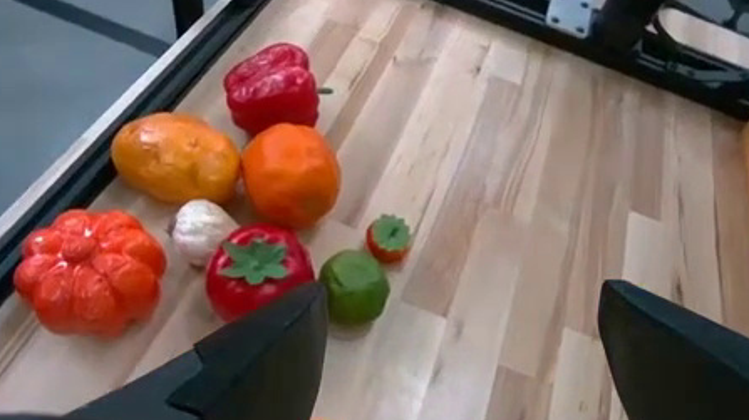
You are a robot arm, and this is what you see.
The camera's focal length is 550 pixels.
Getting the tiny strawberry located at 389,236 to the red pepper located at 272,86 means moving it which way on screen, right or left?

left

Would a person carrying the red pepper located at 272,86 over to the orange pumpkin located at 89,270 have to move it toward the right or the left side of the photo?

left

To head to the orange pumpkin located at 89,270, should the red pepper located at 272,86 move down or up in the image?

down

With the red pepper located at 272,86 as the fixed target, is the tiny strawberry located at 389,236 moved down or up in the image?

up

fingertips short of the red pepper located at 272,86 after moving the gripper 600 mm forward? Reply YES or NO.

NO

